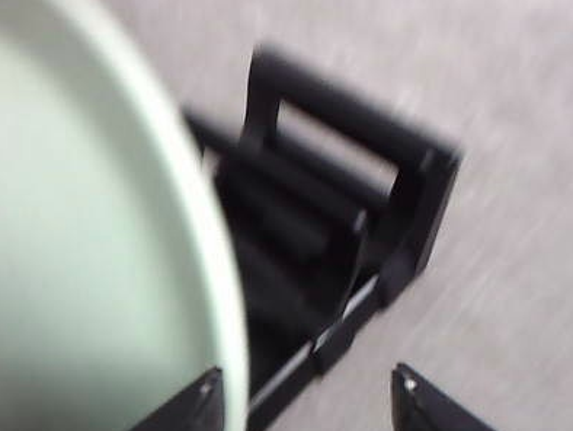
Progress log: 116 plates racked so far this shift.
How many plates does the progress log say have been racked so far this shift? 116 plates
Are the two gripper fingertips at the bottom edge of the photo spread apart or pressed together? The two fingertips are spread apart.
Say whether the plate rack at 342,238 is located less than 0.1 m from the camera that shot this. no
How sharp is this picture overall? The picture is blurry, with soft edges throughout.
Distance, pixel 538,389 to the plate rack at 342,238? They're about 0.119 m apart.
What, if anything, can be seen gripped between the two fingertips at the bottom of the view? Nothing can be seen gripped between the fingertips.
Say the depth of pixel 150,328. Around 0.181 m.
